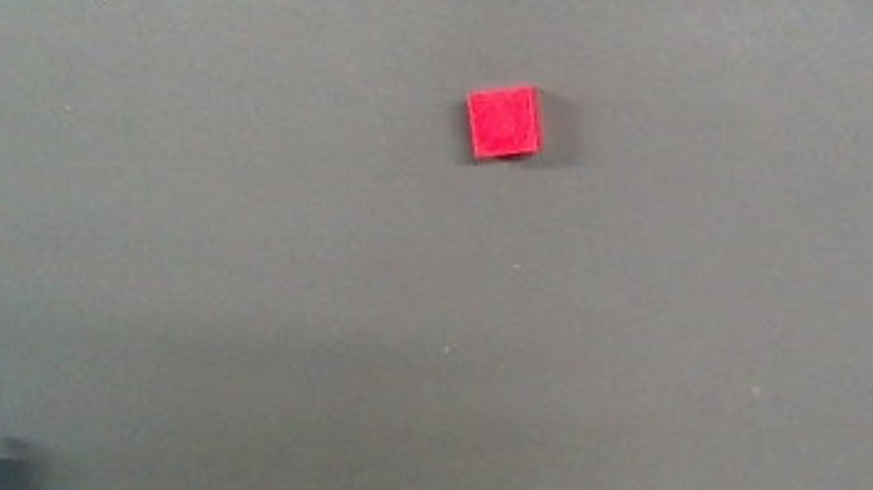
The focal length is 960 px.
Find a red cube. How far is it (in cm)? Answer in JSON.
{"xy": [503, 115], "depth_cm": 56.2}
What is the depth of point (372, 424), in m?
0.605
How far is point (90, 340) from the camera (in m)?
0.606
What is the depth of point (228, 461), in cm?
61.3
